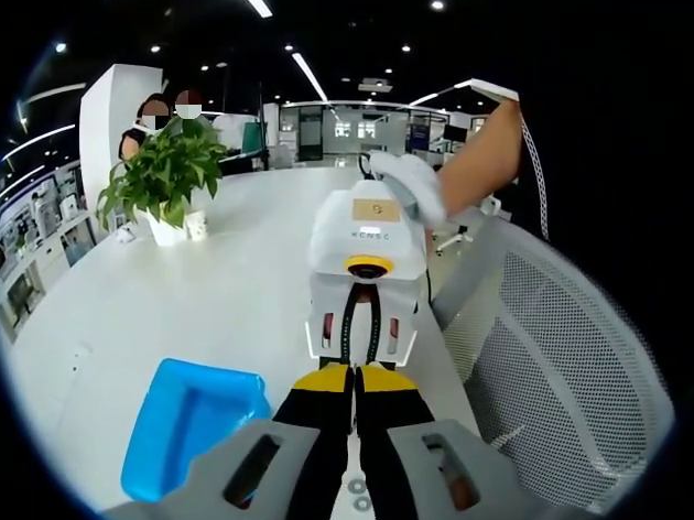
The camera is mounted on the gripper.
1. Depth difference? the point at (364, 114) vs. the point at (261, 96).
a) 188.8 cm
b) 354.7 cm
b)
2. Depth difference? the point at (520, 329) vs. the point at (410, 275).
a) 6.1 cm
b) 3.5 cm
a)
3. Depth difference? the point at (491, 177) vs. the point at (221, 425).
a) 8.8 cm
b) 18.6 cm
a)
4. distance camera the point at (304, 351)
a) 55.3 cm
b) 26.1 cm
b)
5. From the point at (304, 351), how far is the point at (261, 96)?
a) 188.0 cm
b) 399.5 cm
a)
